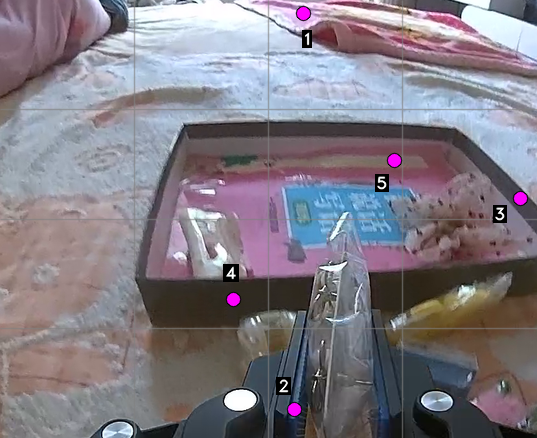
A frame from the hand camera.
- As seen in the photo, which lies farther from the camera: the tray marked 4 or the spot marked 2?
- My answer is the tray marked 4.
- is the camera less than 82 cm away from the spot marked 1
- No.
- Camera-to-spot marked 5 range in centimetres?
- Looks like 41.0 cm.
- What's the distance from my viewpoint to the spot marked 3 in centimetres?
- Roughly 30.1 cm.
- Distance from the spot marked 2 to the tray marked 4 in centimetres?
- Roughly 15.1 cm.
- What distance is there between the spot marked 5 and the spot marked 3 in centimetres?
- Straight line: 14.5 cm.
